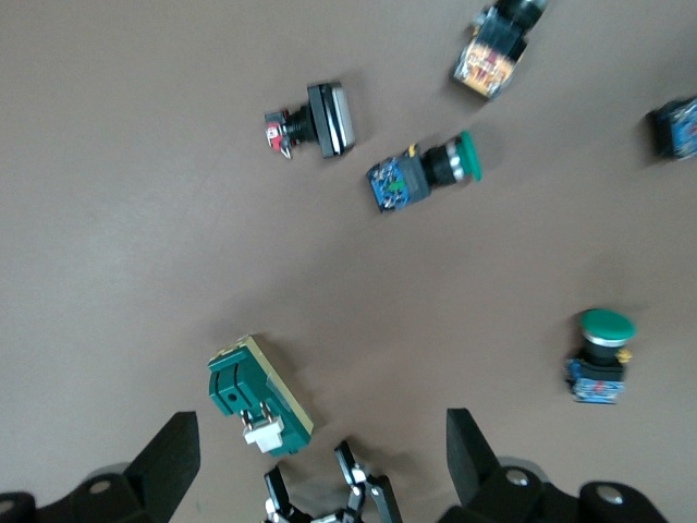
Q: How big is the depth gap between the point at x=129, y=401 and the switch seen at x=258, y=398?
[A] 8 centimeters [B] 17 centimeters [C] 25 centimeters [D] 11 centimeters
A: [A]
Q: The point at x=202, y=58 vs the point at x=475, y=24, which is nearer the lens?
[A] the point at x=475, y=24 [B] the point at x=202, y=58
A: [A]
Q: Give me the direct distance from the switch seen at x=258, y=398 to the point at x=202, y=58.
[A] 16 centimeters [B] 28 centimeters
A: [B]
